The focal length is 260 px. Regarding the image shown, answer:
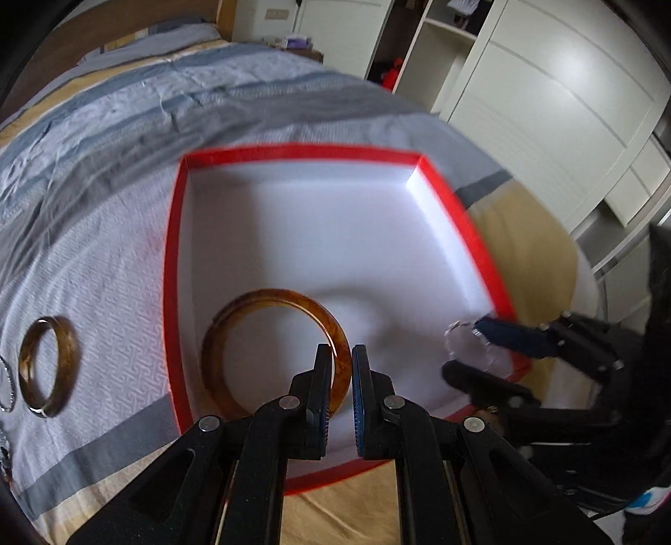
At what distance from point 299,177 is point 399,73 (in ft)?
4.40

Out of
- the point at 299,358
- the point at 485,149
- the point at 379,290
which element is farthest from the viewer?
the point at 485,149

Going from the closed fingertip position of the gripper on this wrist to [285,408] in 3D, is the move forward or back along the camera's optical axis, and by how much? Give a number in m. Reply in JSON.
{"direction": "back", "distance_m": 0.056}

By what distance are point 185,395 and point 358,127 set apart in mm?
347

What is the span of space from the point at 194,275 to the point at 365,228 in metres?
0.13

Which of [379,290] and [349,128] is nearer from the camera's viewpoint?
[379,290]

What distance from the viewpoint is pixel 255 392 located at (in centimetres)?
12.4

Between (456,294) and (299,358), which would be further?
(456,294)

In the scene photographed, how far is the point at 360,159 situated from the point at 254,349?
0.17 metres

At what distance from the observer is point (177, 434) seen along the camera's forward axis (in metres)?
0.10

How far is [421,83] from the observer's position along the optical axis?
110.6 centimetres

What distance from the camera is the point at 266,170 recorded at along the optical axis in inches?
7.24

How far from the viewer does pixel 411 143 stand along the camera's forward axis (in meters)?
0.30

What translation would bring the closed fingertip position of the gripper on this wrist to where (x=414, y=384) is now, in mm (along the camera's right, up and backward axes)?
(46, -28, -19)

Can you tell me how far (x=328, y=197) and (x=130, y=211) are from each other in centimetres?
17.3

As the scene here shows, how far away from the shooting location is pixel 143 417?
0.10 m

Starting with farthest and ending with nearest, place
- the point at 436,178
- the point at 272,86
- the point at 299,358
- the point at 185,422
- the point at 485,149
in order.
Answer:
the point at 485,149 → the point at 272,86 → the point at 436,178 → the point at 299,358 → the point at 185,422

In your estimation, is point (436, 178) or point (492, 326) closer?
point (492, 326)

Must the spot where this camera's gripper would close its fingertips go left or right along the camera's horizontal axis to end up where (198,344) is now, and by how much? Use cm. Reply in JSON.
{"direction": "left", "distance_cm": 8.0}

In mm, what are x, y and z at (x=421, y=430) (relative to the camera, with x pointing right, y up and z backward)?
(23, -42, -64)

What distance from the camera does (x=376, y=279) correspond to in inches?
7.08

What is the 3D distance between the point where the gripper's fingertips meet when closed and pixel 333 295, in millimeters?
46

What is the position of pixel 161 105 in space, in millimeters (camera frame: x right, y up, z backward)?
(-298, 299, -270)

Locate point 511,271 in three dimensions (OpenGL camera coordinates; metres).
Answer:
(0.168, 0.014, -0.215)

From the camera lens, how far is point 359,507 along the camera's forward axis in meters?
0.10

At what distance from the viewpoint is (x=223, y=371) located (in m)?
0.12

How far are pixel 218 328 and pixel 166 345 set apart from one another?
0.110 ft
